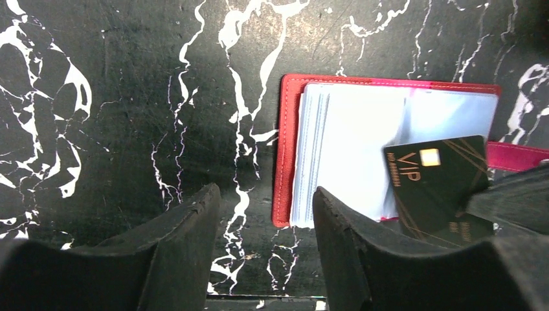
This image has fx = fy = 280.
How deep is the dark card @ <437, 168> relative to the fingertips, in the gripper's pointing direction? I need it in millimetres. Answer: 20
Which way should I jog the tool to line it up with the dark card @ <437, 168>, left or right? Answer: right
